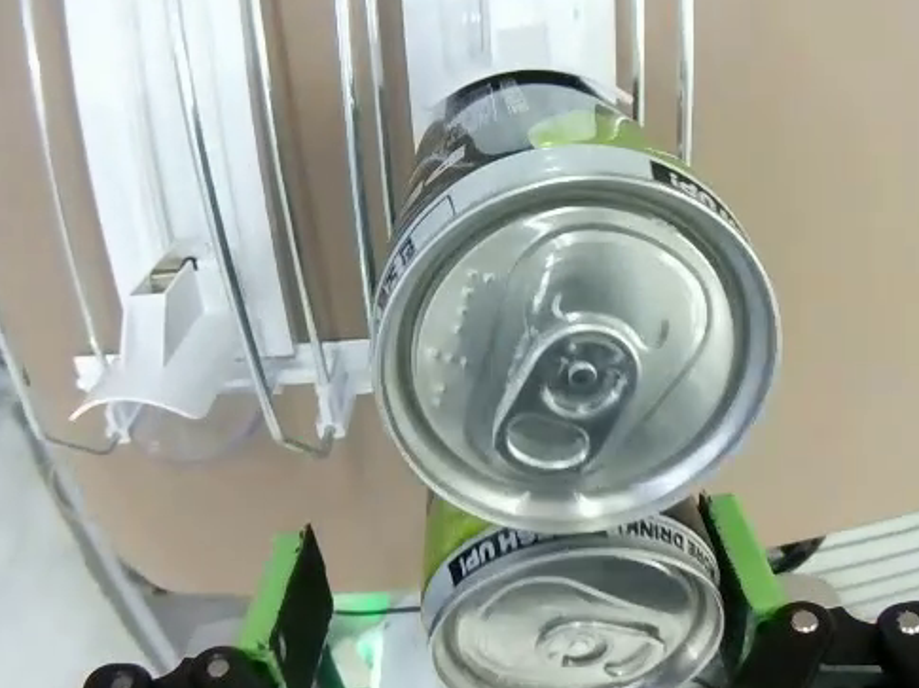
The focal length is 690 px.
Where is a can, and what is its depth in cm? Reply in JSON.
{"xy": [576, 336], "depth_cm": 8.6}
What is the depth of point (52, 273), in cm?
23.8
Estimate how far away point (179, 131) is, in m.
0.213
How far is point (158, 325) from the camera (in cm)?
19.6
